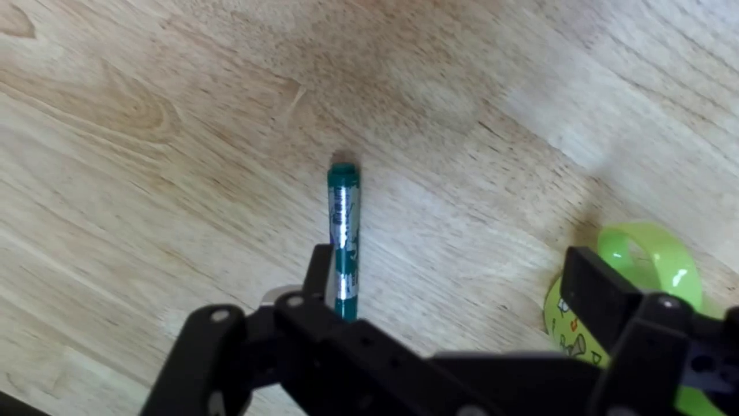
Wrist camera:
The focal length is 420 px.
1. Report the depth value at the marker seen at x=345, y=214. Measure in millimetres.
Its depth is about 254 millimetres.
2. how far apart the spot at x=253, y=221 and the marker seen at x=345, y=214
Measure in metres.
Around 0.065 metres, point to point.
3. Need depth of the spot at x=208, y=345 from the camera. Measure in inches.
Depth: 3.8 inches.
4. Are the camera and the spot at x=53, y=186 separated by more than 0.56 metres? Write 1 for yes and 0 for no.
0
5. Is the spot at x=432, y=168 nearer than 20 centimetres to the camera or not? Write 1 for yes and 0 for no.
0
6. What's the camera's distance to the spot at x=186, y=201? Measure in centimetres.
The camera is 27.4 centimetres from the spot at x=186, y=201.
